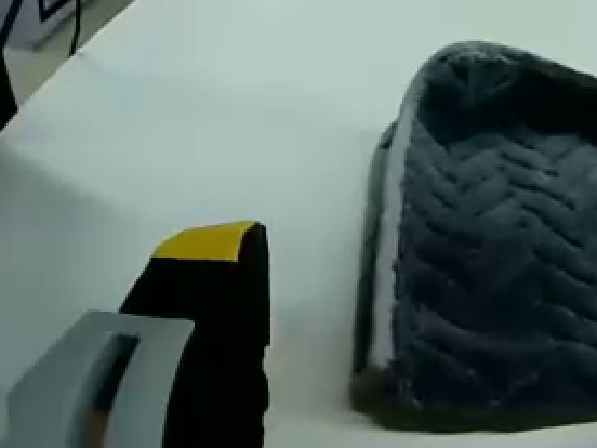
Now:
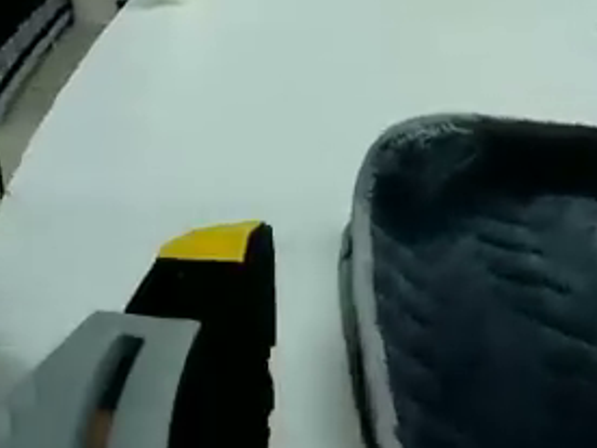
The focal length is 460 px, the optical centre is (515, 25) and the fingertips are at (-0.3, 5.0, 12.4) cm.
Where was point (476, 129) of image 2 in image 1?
[518, 62]
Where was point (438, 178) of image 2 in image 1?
[481, 92]
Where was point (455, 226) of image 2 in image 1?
[482, 138]
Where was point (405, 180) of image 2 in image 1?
[454, 88]
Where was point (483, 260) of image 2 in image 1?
[502, 170]
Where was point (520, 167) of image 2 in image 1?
[548, 103]
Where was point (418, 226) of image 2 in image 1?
[456, 127]
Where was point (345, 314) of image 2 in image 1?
[371, 186]
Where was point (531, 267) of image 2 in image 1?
[541, 183]
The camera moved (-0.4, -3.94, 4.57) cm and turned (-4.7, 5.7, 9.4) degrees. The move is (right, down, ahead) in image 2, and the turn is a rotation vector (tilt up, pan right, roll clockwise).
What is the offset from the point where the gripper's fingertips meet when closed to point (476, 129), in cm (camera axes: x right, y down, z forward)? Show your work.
Match in image 1: (518, 62)
Lens distortion: small
With the camera's turn undone = (518, 62) rotated by (4.7, -5.7, -9.4) degrees = (475, 27)
Shift in y = 27 − 129 = -102 px
Pixels from centre = 27 − 25 = 2 px
Depth = (focal length × move down − pixels from centre × move ahead) / shift = (460 × (-3.94) − 2 × 4.57) / (-102) = (-1812.4 − 9.14) / (-102) = -1821.54 / (-102) = 17.9 cm
Right of the camera = (x − centre x) × depth / focal length = (476 − 515) × 17.9 / 460 = -1.5 cm
Down from the camera = (y − centre y) × depth / focal length = (129 − 25) × 17.9 / 460 = 4.0 cm
Offset = (right, down, depth) − fingertips = (-1.5, 4.0, 17.9) − (-0.3, 5.0, 12.4) = (-1.2, -1.0, 5.5) cm
Is that point where the fingertips would close? no
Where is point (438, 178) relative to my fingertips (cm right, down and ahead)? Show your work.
Match in image 1: (481, 92)
Lens distortion: small
With the camera's turn undone = (481, 92) rotated by (4.7, -5.7, -9.4) degrees = (444, 63)
Shift in y = 63 − 178 = -115 px
Pixels from centre = 63 − 25 = 38 px
Depth = (focal length × move down − pixels from centre × move ahead) / shift = (460 × (-3.94) − 38 × 4.57) / (-115) = (-1812.4 − 173.66) / (-115) = -1986.06 / (-115) = 17.3 cm
Right of the camera ≈ -3.0 cm
Down from the camera ≈ 6.0 cm
Offset = (right, down, depth) − fingertips = (-3.0, 6.0, 17.3) − (-0.3, 5.0, 12.4) = (-2.7, 1.0, 4.9) cm
Is that point where the fingertips would close? no
